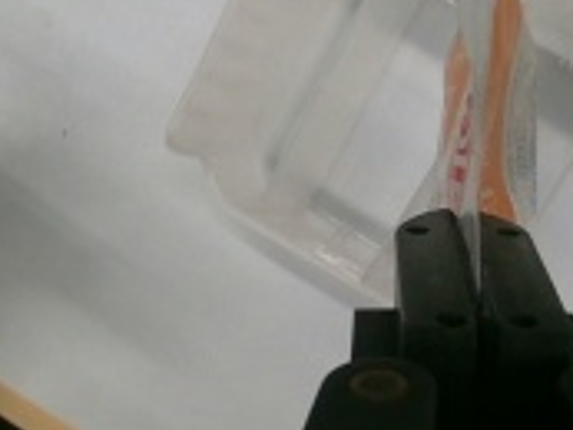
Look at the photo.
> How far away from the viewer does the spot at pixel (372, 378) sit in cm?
7 cm
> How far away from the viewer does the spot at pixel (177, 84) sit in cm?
39 cm
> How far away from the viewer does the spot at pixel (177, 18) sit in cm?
38 cm
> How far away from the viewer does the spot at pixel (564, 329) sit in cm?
8 cm
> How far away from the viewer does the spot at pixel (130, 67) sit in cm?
40 cm
